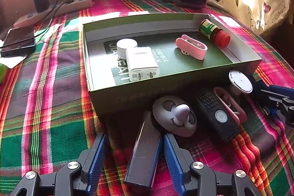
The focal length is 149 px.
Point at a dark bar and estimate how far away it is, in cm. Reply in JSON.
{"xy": [143, 155], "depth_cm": 10.6}
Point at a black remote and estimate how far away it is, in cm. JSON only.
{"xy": [216, 114], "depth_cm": 11.9}
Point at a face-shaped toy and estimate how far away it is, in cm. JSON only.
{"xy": [174, 115], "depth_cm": 11.8}
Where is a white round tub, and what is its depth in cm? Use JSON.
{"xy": [126, 46], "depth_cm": 18.1}
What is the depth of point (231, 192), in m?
0.056
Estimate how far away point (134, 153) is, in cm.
10.7
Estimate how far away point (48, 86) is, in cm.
16.7
